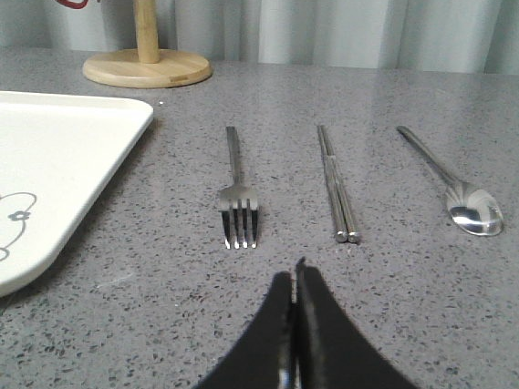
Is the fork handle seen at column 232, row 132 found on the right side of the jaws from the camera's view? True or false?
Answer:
False
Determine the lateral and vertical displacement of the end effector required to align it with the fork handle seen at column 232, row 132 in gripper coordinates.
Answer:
5.6 centimetres left; 2.9 centimetres down
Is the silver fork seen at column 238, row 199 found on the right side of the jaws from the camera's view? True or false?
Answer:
False
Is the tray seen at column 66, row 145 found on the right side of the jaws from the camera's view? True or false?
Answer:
False
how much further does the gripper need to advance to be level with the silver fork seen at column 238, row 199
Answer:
16.8 centimetres
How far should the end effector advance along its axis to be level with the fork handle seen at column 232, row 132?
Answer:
29.0 centimetres
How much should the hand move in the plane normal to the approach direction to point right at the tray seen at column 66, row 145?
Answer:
17.9 centimetres left; 2.7 centimetres down
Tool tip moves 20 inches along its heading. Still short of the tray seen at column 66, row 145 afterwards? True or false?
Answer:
False
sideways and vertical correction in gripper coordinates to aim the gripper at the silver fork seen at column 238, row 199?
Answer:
3.7 centimetres left; 4.2 centimetres down
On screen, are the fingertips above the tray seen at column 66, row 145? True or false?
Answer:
False
